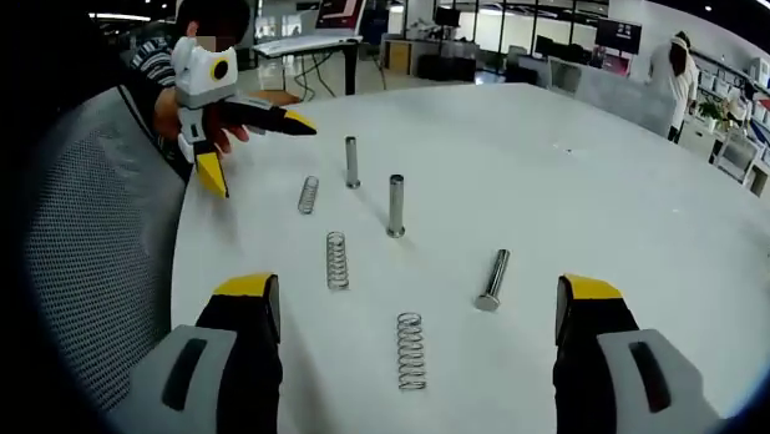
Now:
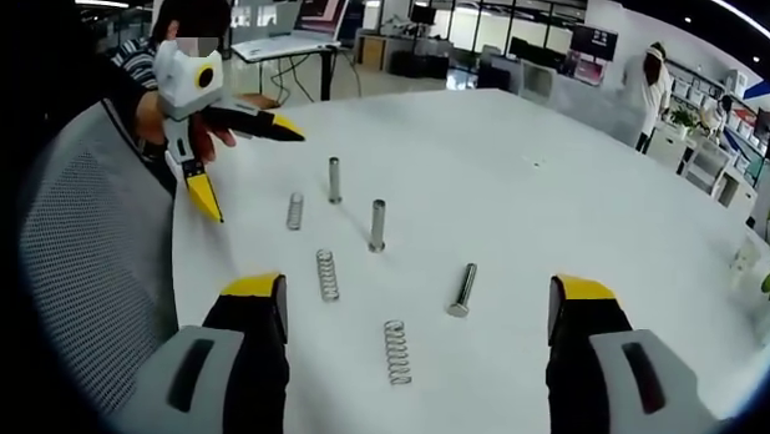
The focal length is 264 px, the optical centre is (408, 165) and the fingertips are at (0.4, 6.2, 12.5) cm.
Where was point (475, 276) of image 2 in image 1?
[507, 263]
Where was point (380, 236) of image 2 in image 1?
[399, 219]
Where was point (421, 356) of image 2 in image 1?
[440, 355]
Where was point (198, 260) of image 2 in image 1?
[205, 239]
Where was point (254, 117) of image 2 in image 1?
[267, 112]
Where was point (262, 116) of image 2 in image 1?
[274, 111]
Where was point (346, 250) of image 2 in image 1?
[362, 235]
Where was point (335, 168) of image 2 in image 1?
[352, 149]
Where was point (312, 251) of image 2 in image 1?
[323, 234]
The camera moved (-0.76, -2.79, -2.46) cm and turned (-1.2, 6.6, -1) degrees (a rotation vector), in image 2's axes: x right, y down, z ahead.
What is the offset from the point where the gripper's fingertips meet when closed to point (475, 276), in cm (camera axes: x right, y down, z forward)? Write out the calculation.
Same point in image 1: (507, 263)
Lens distortion: small
Corrected for the turn = (507, 263) rotated by (1.2, -6.6, 1) degrees = (471, 255)
Parallax in y = 255 - 276 = -21 px
Pixels from centre = 255 - 165 = 90 px
Depth = (focal length · move down - pixels from centre · move ahead) / parallax = (264 · (-2.79) - 90 · (-2.46)) / (-21) = (-736.56 - (-221.4)) / (-21) = -515.16 / (-21) = 24.5 cm
Right of the camera ≈ 6.8 cm
Down from the camera ≈ 11.3 cm
From the fingertips = (right, down, depth) - fingertips = (6.8, 11.3, 24.5) - (0.4, 6.2, 12.5) = (6.4, 5.1, 12.0) cm
Is that point where the fingertips would close? no
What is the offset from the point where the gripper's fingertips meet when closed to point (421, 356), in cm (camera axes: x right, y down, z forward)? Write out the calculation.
Same point in image 1: (440, 355)
Lens distortion: too large to triangulate
Depth by eye ≈ 16.2 cm
Right of the camera ≈ 1.0 cm
Down from the camera ≈ 14.5 cm
From the fingertips = (right, down, depth) - fingertips = (1.0, 14.5, 16.2) - (0.4, 6.2, 12.5) = (0.6, 8.3, 3.7) cm
Is that point where the fingertips would close? no
